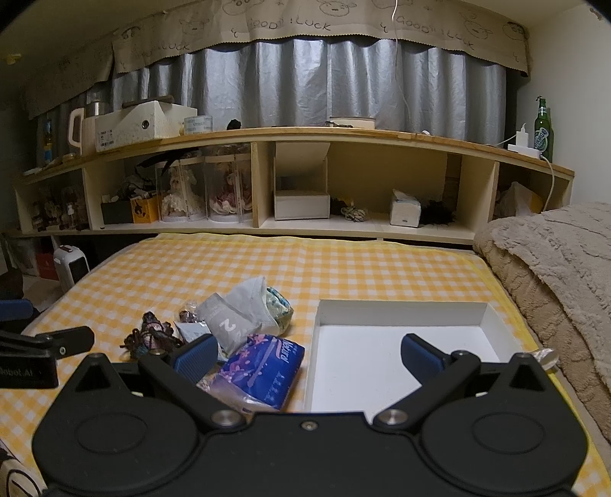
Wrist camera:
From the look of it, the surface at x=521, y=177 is 0.85 m from the camera.
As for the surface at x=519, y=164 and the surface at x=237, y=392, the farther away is the surface at x=519, y=164.
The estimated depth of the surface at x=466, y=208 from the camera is 0.86 m.
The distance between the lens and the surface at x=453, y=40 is 0.71 m.
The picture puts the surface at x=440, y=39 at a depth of 0.73 m.
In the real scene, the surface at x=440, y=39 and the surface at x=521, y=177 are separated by 0.62 m, point to point.
